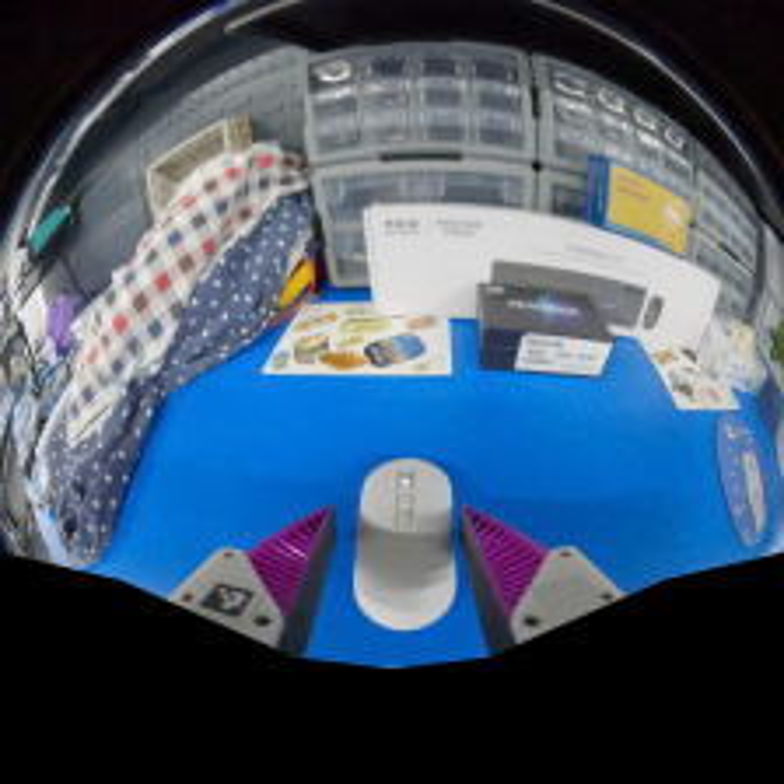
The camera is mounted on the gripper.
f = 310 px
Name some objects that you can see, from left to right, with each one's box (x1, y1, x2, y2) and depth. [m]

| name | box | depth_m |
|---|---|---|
| polka dot cloth | [161, 192, 315, 392] | 0.316 |
| food sticker sheet | [262, 301, 452, 374] | 0.358 |
| gray plastic drawer cabinet | [312, 161, 536, 287] | 0.329 |
| white computer mouse | [354, 458, 455, 630] | 0.153 |
| white keyboard box | [364, 203, 721, 350] | 0.317 |
| black box | [480, 284, 612, 378] | 0.262 |
| gray plastic drawer cabinet | [536, 172, 588, 220] | 0.272 |

